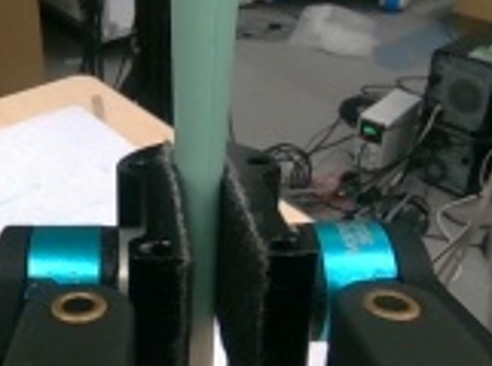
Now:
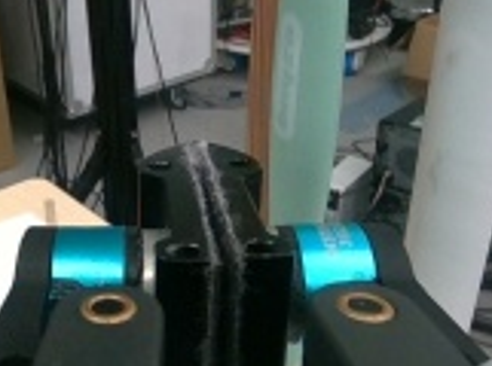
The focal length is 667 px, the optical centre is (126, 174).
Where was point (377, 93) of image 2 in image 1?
[424, 31]
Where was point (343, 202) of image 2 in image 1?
[388, 136]
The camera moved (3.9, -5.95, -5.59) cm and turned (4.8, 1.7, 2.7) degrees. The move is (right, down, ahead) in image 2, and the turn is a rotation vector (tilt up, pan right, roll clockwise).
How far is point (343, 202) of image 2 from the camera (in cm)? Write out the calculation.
Match in image 1: (388, 136)
Lens distortion: small
With the camera's turn undone = (388, 136) rotated by (-4.8, -1.7, -2.7) degrees = (364, 180)
Parallax in y = 180 - 202 = -22 px
Pixels from centre = 180 - 174 = 6 px
Depth = (focal length * move down - pixels from centre * move ahead) / parallax = (667 * (-5.95) - 6 * (-5.59)) / (-22) = (-3968.65 - (-33.54)) / (-22) = -3935.11 / (-22) = 178.9 cm
